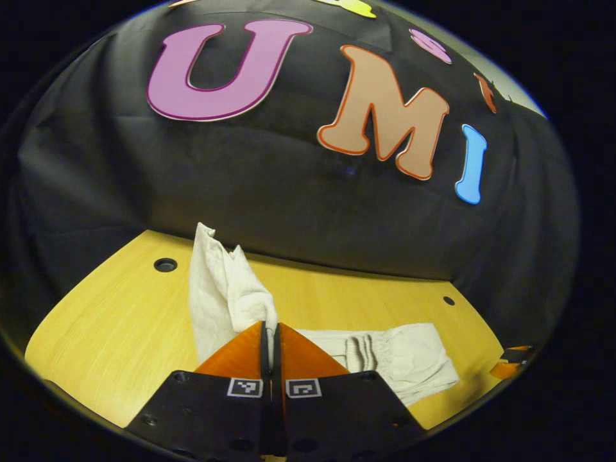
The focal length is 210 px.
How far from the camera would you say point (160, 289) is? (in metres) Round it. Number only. 0.34
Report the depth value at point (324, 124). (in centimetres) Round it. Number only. 35
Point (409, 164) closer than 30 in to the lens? Yes
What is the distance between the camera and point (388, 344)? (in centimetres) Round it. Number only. 34
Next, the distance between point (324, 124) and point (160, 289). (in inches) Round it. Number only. 20
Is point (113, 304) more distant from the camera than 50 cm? No
